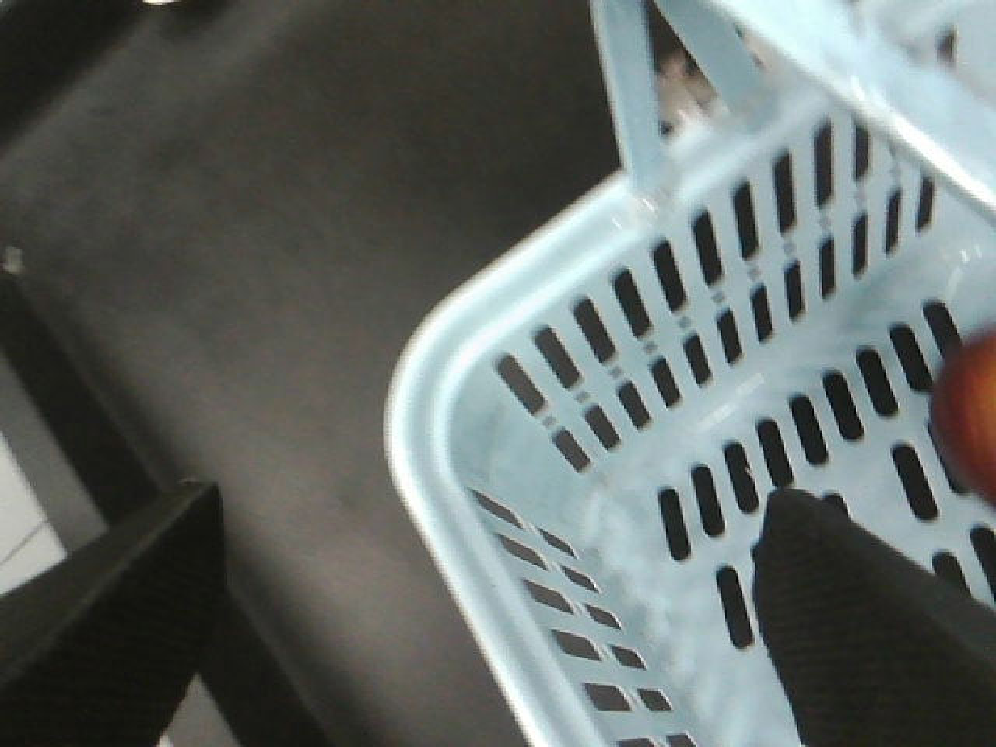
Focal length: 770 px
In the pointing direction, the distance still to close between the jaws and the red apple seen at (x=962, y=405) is 6.4 in.
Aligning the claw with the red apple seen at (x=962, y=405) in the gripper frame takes 6.9 in to the right and 2.2 in down.
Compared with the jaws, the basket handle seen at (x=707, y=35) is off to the right.
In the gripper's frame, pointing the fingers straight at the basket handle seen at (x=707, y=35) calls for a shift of 2.0 in to the right and 2.9 in up.
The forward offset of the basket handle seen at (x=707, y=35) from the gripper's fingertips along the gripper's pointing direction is 3.9 in.
